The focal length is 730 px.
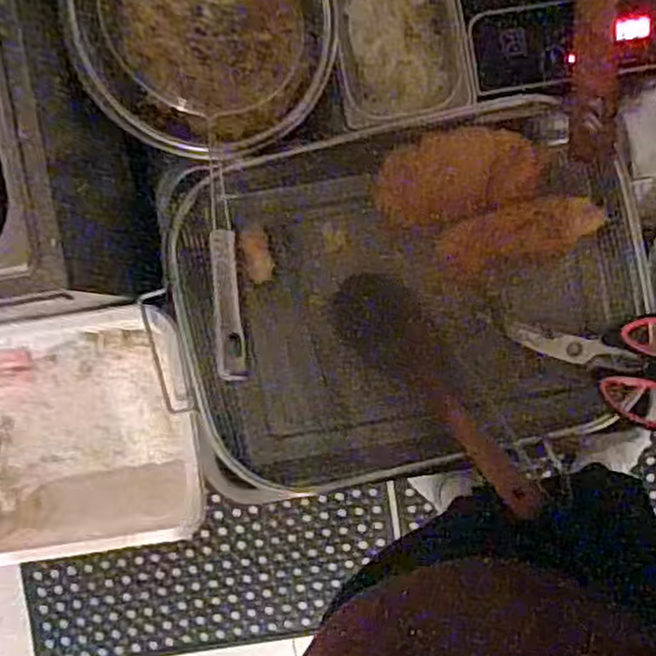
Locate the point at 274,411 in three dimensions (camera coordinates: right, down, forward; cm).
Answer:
(-4.3, 7.8, 67.1)

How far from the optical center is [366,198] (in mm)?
643

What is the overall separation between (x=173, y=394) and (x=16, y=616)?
135.1 cm

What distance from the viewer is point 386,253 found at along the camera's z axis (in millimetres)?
654

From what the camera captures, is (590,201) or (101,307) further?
(101,307)

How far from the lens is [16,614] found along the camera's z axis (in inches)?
67.19

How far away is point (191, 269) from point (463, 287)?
9.04 inches

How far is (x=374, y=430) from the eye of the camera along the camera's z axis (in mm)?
675

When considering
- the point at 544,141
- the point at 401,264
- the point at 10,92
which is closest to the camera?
the point at 10,92

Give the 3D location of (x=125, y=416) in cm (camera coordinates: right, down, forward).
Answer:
(-17.4, 8.2, 68.7)

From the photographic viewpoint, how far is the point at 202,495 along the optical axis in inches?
25.34

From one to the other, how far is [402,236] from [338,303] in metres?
0.083

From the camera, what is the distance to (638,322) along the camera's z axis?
1.850ft

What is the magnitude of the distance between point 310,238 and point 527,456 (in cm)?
26.4

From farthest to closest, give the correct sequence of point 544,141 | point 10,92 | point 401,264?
point 401,264, point 544,141, point 10,92

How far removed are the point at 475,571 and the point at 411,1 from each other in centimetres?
48.0

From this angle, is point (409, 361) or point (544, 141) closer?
point (544, 141)

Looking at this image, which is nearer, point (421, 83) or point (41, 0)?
point (41, 0)

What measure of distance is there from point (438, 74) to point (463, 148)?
72mm

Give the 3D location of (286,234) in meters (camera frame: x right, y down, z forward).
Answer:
(-0.030, -0.078, 0.652)

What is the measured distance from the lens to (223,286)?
0.523 meters

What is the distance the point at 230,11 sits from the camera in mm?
631

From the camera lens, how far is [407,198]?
63.6 cm
